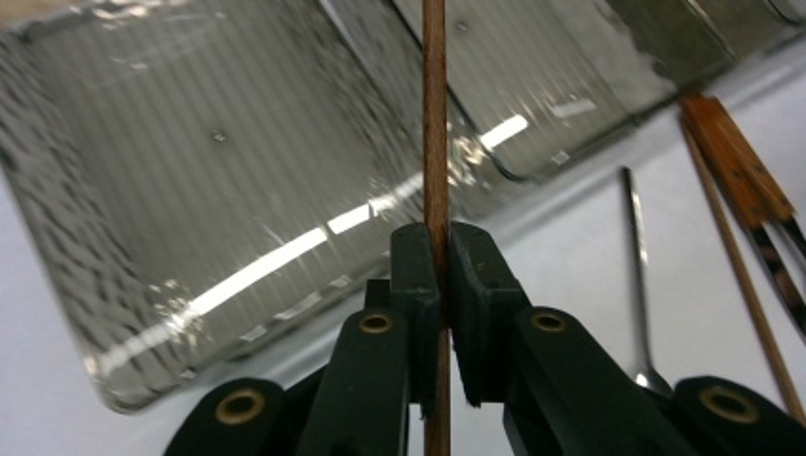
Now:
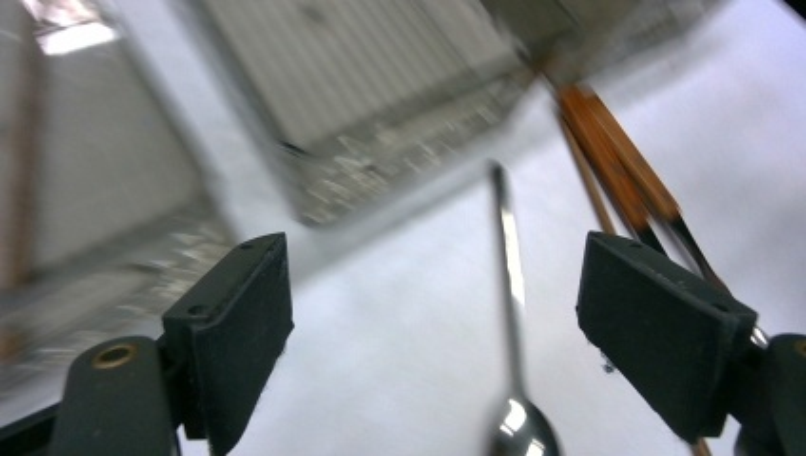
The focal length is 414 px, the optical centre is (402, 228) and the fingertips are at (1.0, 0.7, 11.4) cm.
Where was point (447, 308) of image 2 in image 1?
[587, 294]
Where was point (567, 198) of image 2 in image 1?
[686, 198]
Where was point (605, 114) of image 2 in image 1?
[728, 123]
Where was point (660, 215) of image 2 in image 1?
[774, 217]
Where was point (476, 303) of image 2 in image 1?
[609, 290]
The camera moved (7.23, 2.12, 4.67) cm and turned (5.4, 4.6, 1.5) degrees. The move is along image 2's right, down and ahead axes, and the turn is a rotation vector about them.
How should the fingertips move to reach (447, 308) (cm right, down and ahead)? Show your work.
In image 1: (587, 294)
Lens distortion: small
Corrected for the turn = (587, 294) rotated by (-5.4, -4.6, -1.5) degrees = (554, 328)
Shift in x = 554 - 447 = 107 px
Pixels from centre = 554 - 402 = 152 px
Depth = (focal length * move right - pixels from centre * move ahead) / shift = (414 * 7.23 - 152 * 4.67) / 107 = (2993.22 - 709.84) / 107 = 2283.38 / 107 = 21.3 cm
Right of the camera = (x - centre x) * depth / focal length = (447 - 402) * 21.3 / 414 = 2.3 cm
Down from the camera = (y - centre y) * depth / focal length = (308 - 228) * 21.3 / 414 = 4.1 cm
From the fingertips = (right, down, depth) - fingertips = (2.3, 4.1, 21.3) - (1.0, 0.7, 11.4) = (1.3, 3.4, 9.9) cm
Between the fingers? no
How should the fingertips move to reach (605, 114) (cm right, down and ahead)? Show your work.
In image 1: (728, 123)
Lens distortion: small
Corrected for the turn = (728, 123) rotated by (-5.4, -4.6, -1.5) degrees = (670, 161)
Shift in x = 670 - 605 = 65 px
Pixels from centre = 670 - 402 = 268 px
Depth = (focal length * move right - pixels from centre * move ahead) / shift = (414 * 7.23 - 268 * 4.67) / 65 = (2993.22 - 1251.56) / 65 = 1741.66 / 65 = 26.8 cm
Right of the camera = (x - centre x) * depth / focal length = (605 - 402) * 26.8 / 414 = 13.1 cm
Down from the camera = (y - centre y) * depth / focal length = (114 - 228) * 26.8 / 414 = -7.4 cm
From the fingertips = (right, down, depth) - fingertips = (13.1, -7.4, 26.8) - (1.0, 0.7, 11.4) = (12.1, -8.1, 15.4) cm
Between the fingers? no
